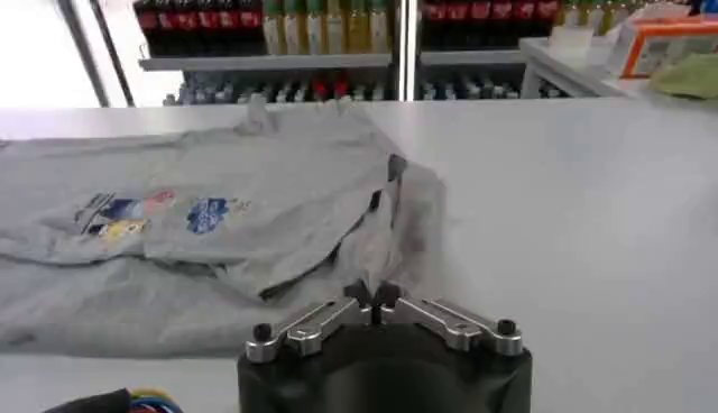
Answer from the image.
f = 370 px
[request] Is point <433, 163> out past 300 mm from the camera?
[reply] Yep.
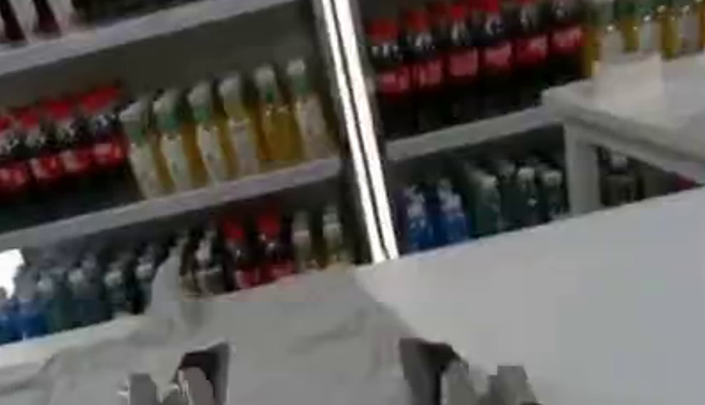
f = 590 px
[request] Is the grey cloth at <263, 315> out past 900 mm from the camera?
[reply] Nope.
